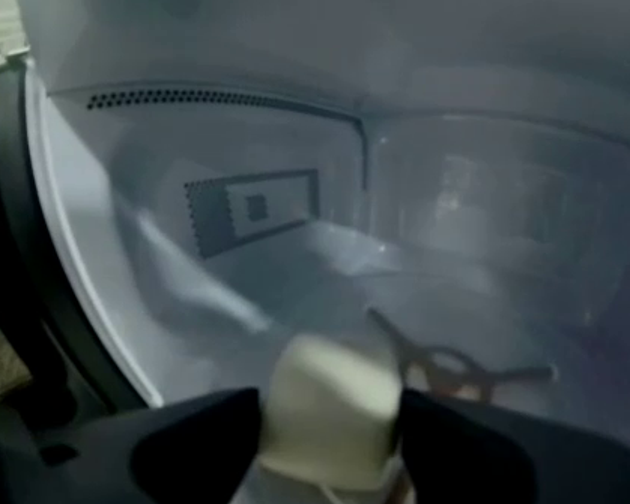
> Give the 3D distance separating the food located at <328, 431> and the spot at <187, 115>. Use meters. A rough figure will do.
0.17 m
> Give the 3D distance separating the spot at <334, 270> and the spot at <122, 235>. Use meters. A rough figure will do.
0.21 m
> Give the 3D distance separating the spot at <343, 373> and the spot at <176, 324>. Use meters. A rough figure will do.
0.11 m
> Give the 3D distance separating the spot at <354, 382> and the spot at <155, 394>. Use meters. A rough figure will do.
0.14 m
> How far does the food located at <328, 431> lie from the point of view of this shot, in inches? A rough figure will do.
3 in
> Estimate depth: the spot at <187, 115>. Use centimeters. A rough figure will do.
11 cm
